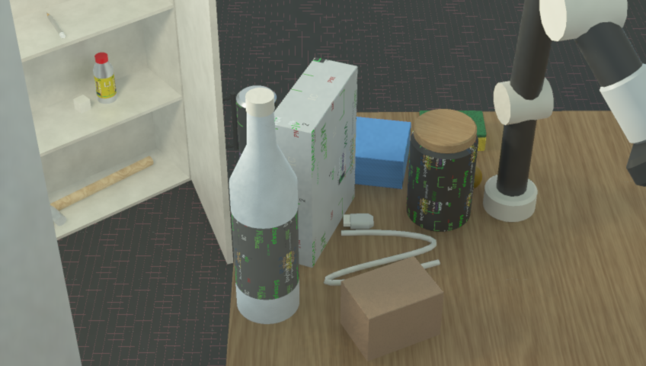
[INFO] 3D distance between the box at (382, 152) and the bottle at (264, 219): 33 centimetres
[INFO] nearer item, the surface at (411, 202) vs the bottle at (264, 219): The bottle at (264, 219)
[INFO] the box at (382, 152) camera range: 151 centimetres
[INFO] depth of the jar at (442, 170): 138 centimetres
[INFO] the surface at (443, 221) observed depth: 144 centimetres
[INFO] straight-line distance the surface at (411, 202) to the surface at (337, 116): 18 centimetres
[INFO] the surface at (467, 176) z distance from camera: 140 centimetres
